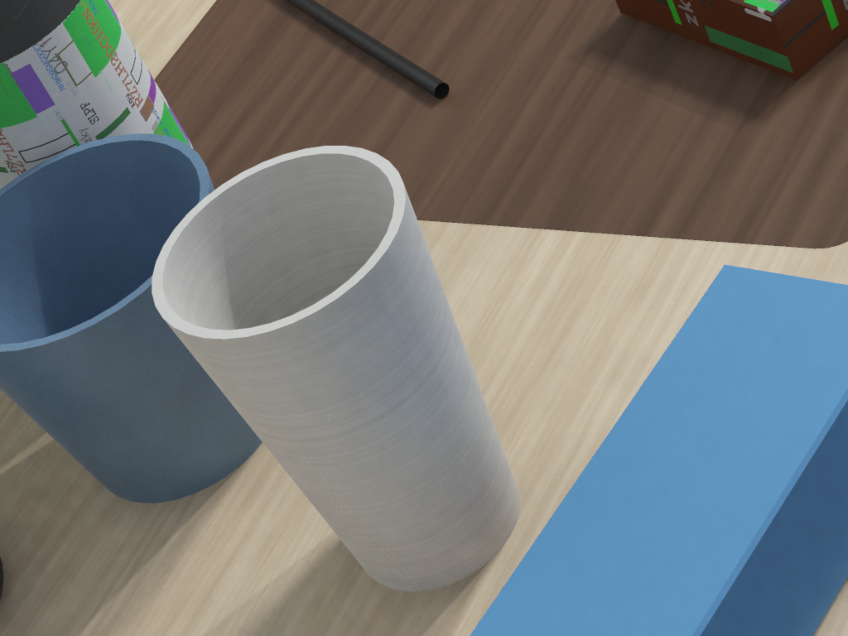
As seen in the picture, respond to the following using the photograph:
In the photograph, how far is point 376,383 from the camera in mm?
574

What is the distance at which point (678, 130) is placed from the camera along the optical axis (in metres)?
0.734

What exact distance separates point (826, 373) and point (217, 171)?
0.307 meters

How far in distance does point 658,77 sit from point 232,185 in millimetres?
204

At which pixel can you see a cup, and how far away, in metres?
[127, 353], 0.648 metres

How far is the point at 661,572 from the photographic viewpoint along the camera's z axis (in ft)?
1.785

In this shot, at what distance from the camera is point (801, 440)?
55.7cm

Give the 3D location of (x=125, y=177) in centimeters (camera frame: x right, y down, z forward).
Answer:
(-9.1, -4.3, 70.6)

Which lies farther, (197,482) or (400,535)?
(197,482)

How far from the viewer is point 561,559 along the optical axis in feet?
1.836

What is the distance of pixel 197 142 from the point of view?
83.5cm

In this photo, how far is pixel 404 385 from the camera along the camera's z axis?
580 mm

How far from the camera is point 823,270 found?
662mm

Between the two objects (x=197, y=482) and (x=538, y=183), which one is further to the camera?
(x=538, y=183)

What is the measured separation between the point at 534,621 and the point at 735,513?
0.178 feet

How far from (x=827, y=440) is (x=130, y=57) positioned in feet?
0.896

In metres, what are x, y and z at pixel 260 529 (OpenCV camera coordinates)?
(-0.048, 0.062, 0.674)

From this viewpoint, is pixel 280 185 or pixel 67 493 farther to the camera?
pixel 67 493
